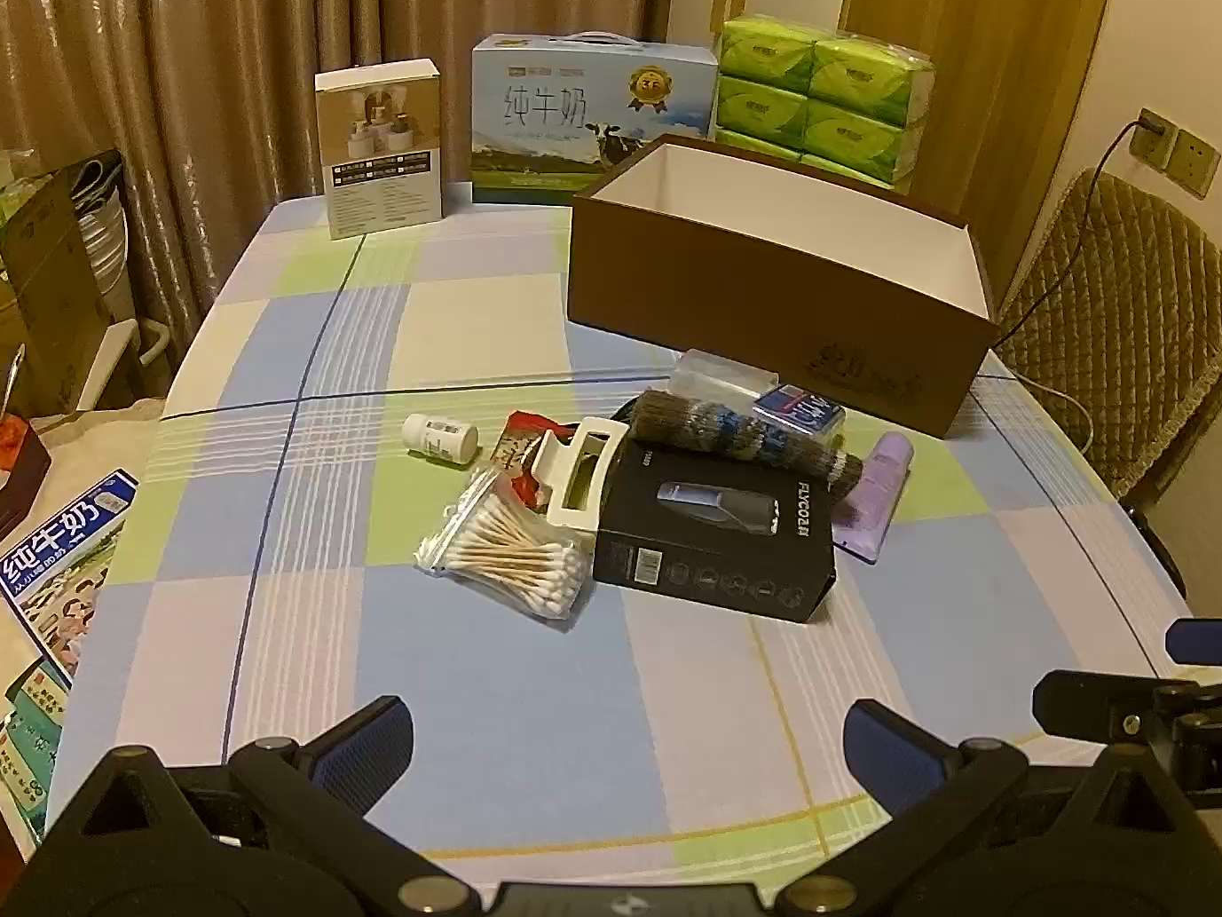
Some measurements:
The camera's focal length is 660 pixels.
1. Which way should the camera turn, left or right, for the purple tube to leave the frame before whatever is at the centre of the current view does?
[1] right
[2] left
[2] left
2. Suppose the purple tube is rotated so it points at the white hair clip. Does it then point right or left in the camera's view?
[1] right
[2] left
[2] left
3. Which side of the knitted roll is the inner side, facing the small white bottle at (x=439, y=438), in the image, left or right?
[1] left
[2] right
[1] left
